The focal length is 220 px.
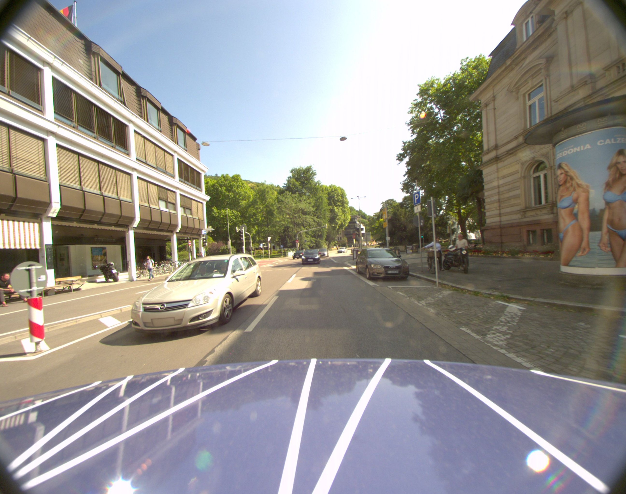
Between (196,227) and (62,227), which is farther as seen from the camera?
(196,227)

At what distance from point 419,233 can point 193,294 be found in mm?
46842

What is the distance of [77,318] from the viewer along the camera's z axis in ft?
21.3

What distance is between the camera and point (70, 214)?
36.4 feet

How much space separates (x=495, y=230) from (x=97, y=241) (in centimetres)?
2792

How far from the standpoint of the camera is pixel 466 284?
771 cm

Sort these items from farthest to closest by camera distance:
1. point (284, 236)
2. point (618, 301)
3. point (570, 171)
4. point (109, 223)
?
1. point (284, 236)
2. point (109, 223)
3. point (570, 171)
4. point (618, 301)

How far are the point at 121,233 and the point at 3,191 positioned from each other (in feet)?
29.5

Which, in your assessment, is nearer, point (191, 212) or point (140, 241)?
point (140, 241)

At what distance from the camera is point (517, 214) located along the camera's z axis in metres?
13.8

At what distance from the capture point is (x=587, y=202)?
5450 mm

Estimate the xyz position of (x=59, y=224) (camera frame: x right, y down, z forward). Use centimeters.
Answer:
(-1263, -124, 1089)

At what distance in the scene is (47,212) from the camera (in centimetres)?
1019

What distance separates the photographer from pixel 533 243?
1313cm

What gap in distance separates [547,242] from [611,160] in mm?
9497

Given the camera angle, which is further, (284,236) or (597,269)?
(284,236)

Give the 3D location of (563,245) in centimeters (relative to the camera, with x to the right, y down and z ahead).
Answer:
(680, -12, 601)

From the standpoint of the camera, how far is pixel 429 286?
337 inches

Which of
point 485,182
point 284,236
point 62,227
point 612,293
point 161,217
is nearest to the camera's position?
point 612,293

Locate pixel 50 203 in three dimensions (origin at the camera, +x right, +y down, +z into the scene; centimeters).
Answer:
(-1217, -210, 1014)

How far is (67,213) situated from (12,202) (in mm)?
1984

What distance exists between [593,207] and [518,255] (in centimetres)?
878

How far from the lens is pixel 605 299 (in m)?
5.07
